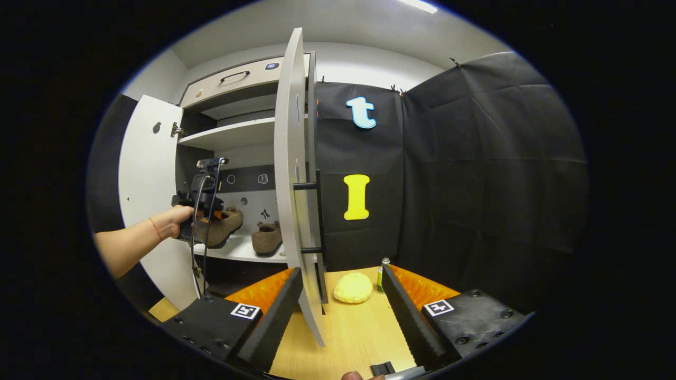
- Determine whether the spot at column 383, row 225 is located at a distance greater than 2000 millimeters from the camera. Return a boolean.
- false
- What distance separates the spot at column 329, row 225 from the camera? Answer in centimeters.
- 105.3 centimeters
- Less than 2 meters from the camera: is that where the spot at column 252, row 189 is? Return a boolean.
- true
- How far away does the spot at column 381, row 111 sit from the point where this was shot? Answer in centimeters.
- 107.3 centimeters
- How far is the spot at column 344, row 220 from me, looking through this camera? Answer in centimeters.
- 108.1 centimeters
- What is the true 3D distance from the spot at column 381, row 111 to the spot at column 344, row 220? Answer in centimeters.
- 92.8 centimeters
